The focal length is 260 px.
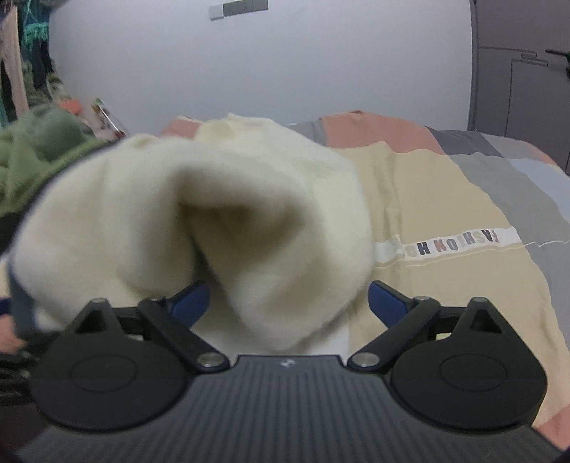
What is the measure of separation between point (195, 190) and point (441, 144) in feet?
1.612

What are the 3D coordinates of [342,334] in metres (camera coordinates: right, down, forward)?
(0.039, 0.083, 0.176)

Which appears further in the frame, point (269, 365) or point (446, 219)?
point (446, 219)

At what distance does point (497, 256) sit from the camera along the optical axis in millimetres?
211

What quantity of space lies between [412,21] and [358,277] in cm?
162.8

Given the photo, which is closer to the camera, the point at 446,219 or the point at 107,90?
the point at 446,219

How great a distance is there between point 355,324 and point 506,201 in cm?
30.4

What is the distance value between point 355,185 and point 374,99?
1413 mm

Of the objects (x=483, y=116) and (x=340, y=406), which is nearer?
(x=340, y=406)

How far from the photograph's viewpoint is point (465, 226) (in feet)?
0.845

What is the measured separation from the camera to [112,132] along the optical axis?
1.477 m

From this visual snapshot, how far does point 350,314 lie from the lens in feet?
0.623

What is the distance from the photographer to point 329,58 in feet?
4.210

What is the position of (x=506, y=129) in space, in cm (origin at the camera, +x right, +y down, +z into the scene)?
(113.8, -47.2, 96.1)

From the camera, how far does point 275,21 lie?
1.171 m

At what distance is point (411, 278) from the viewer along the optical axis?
0.213 metres

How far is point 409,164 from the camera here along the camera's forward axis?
0.386 m
